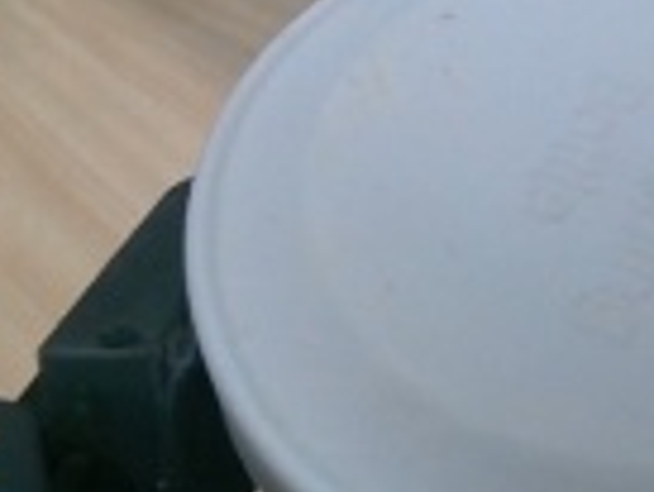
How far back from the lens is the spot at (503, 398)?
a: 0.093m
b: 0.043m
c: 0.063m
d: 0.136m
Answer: c
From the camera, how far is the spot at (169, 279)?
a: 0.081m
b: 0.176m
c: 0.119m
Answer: a
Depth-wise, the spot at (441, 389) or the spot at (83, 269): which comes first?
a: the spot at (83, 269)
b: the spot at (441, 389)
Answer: b
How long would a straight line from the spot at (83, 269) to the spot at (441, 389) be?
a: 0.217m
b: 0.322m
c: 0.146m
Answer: a
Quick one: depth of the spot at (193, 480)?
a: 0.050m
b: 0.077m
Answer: b
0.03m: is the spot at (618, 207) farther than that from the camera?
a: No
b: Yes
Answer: b
